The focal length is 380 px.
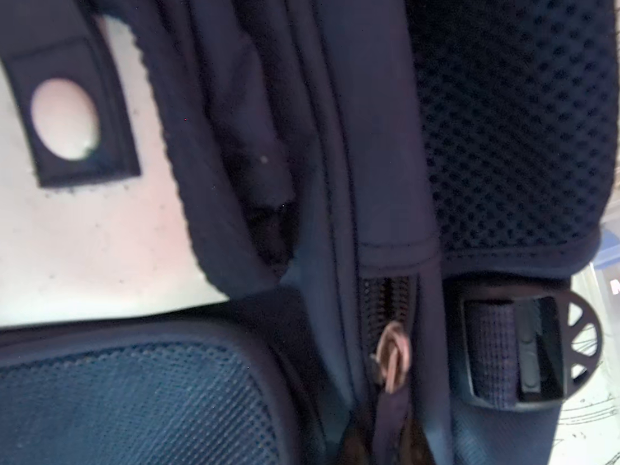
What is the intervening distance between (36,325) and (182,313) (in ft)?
0.11

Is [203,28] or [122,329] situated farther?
[122,329]

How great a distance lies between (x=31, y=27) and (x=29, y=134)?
0.059 feet

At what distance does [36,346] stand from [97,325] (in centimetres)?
1.5

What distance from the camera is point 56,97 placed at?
3.06 inches

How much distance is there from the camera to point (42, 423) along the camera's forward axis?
0.363 feet

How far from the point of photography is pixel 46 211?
0.09m

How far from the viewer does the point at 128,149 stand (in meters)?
0.08

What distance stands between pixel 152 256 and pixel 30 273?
0.03 meters

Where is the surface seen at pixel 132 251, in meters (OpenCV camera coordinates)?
(-0.035, 0.004, 0.086)

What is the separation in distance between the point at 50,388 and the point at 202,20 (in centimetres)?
8.9

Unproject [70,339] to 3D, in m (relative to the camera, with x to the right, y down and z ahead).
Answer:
(-0.054, 0.023, 0.100)

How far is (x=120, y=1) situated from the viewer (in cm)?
7.0

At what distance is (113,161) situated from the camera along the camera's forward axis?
0.260ft

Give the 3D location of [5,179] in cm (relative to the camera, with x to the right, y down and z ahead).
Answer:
(-5.9, -1.0, 8.8)

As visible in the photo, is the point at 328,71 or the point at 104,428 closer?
the point at 328,71

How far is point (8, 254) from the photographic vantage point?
0.09 meters

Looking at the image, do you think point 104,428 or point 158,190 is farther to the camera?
point 104,428

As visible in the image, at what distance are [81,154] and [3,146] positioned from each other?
0.69 inches

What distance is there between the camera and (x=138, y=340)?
9.8 centimetres

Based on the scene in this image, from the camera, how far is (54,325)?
101 mm
